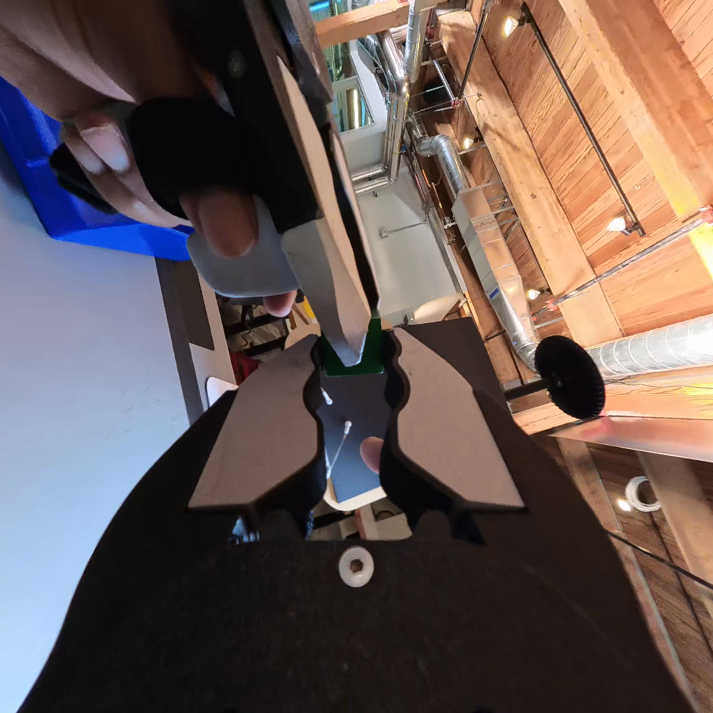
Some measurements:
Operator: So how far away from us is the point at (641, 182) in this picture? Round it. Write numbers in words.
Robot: Two hundred twenty-eight centimetres
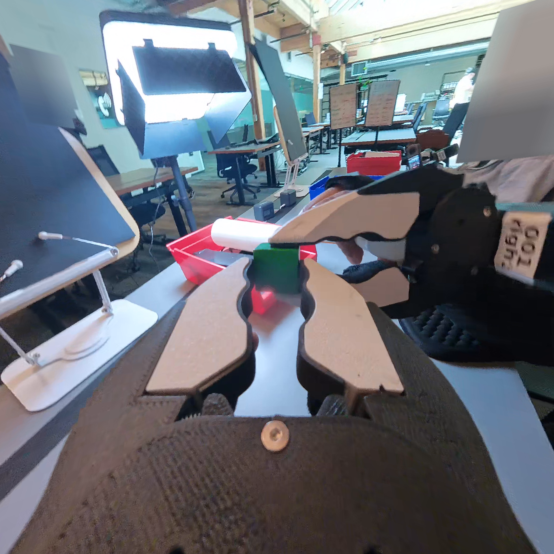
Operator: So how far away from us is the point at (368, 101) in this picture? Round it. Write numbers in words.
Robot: Two hundred four centimetres
